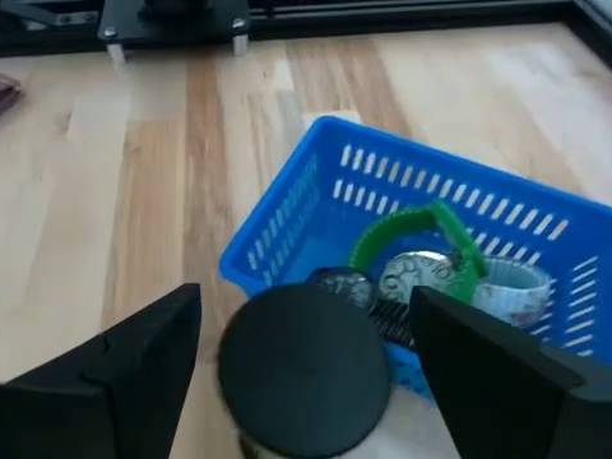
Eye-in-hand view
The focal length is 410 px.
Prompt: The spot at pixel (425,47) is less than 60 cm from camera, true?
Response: Yes

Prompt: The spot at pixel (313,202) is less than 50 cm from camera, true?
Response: Yes

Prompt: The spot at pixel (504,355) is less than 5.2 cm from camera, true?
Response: No

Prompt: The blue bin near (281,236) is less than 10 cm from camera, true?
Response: No

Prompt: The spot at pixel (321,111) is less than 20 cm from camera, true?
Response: No

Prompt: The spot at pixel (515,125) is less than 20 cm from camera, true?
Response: No

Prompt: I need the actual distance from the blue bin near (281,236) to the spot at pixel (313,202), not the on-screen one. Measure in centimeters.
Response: 4.1 cm

